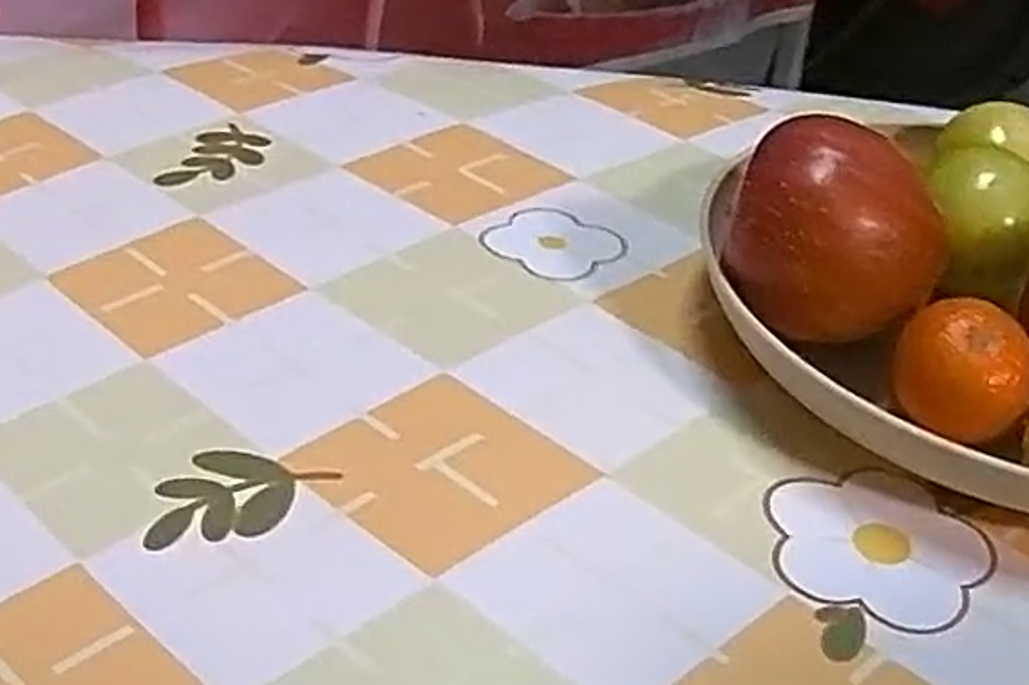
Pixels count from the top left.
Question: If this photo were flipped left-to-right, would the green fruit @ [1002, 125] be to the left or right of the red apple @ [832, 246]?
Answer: left

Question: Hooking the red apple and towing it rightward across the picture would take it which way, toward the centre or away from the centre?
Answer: away from the centre

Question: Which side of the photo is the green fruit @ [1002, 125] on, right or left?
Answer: right

